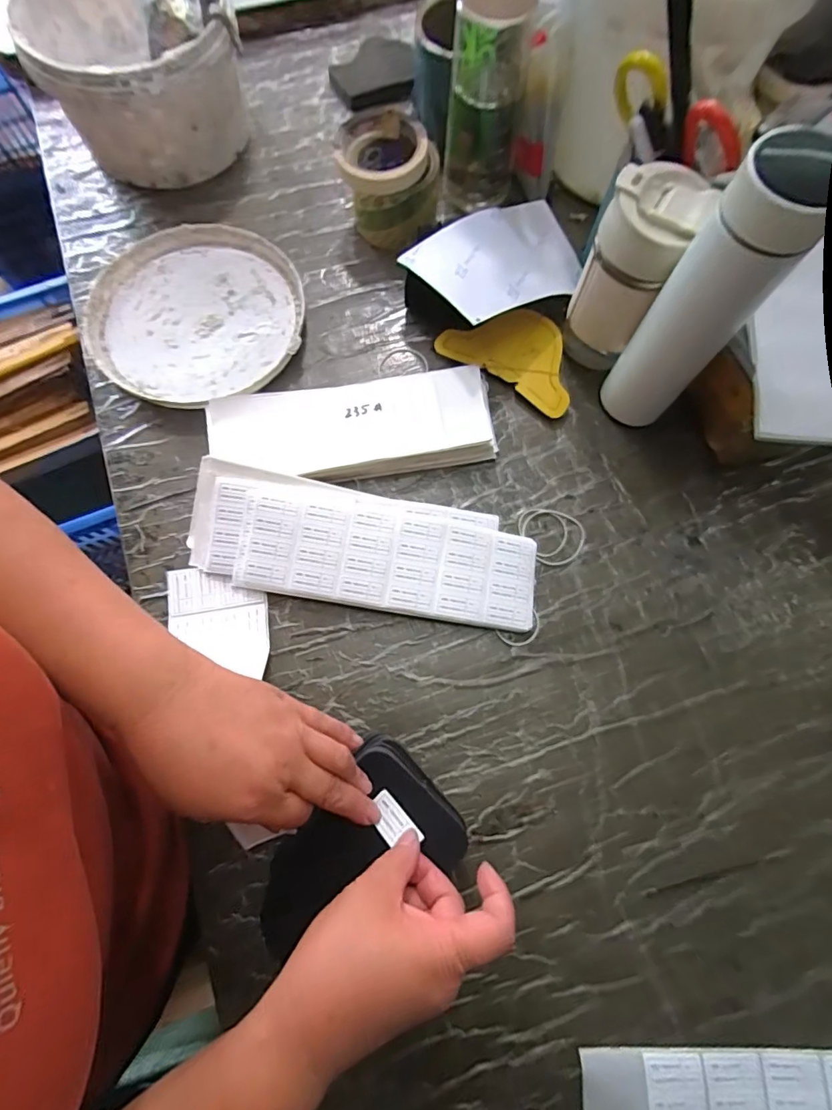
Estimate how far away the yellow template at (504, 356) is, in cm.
49.3
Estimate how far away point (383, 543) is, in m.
0.414
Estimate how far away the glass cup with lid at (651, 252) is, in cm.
43.1
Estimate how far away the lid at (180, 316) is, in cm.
50.3
